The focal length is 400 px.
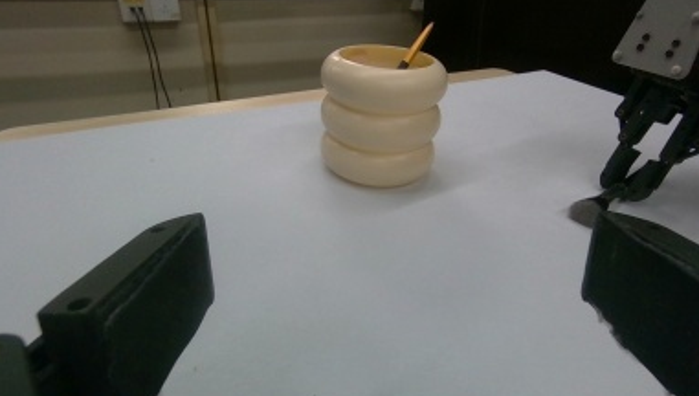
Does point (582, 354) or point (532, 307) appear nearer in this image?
point (582, 354)

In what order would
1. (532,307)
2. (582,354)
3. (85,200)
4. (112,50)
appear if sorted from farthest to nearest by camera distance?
(112,50) > (85,200) > (532,307) > (582,354)

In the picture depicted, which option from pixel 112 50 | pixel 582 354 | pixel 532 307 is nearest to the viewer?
pixel 582 354

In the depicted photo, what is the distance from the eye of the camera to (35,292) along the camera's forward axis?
0.23m

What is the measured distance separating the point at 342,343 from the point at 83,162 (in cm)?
29.0

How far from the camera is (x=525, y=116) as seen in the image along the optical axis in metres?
0.50

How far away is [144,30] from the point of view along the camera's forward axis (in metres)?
1.28

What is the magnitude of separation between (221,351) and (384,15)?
1.82m

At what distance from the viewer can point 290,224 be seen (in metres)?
0.29

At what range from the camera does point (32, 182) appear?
32.0 centimetres

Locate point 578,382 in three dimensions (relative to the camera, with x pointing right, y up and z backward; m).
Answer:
(0.113, -0.091, -0.192)

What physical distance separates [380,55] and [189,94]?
4.245ft

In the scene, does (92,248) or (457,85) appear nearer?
(92,248)

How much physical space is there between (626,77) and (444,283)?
1110mm

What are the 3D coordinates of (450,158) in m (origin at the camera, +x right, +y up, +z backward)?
(0.100, 0.039, -0.392)

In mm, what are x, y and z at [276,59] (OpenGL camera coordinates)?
(-292, 552, -1596)

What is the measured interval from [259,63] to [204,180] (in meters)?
1.36

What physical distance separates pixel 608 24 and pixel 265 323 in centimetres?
124.8

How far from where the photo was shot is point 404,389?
0.18 m

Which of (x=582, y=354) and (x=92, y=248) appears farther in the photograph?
(x=92, y=248)

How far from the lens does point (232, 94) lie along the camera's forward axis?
1570mm

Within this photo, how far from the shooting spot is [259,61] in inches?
61.64

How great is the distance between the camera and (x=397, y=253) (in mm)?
267
